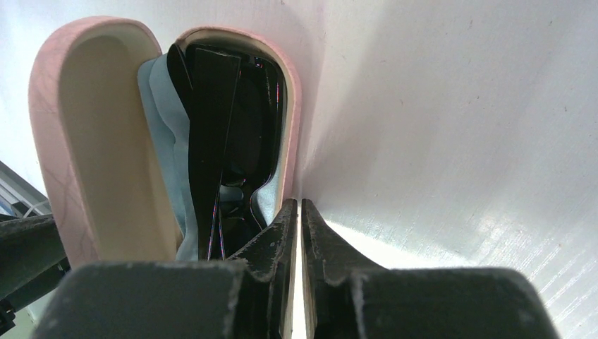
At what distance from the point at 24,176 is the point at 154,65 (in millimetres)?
381

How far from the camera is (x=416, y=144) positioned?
113 mm

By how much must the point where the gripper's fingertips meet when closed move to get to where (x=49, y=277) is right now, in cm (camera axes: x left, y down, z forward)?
(29.0, 10.7, 19.6)

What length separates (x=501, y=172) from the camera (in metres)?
0.102

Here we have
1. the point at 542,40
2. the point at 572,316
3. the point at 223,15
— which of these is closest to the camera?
the point at 542,40

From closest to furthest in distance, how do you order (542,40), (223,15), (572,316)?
(542,40) → (572,316) → (223,15)

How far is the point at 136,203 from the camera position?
0.415ft

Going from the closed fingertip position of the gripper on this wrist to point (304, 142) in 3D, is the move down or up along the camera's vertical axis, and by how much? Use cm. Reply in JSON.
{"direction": "up", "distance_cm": 3.0}

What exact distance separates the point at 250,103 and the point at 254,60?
17 millimetres

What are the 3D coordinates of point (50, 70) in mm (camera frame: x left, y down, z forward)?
(72, -28, 86)

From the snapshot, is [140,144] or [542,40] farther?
[140,144]

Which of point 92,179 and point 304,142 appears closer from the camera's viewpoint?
point 92,179

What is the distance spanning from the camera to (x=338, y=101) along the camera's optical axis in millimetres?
123

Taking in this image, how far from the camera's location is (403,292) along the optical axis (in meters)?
0.032

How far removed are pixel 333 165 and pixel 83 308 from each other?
0.112 meters

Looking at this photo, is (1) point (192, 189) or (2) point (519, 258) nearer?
(2) point (519, 258)

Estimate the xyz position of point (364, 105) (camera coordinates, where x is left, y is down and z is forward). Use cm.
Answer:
(-2.4, -2.5, 11.8)

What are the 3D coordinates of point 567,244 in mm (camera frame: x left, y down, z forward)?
(-88, 25, 100)

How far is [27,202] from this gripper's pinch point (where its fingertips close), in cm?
42.8

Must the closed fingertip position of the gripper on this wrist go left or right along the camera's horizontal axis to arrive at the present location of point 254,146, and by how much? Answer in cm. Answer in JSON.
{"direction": "left", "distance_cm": 1.8}

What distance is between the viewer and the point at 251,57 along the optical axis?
0.118 metres

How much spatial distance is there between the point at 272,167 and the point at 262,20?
0.063 metres

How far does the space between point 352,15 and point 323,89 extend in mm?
29

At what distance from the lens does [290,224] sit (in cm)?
10.9

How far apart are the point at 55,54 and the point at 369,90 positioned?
0.101m

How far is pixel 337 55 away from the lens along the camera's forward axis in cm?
11.6

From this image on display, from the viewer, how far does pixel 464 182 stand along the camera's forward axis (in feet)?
0.359
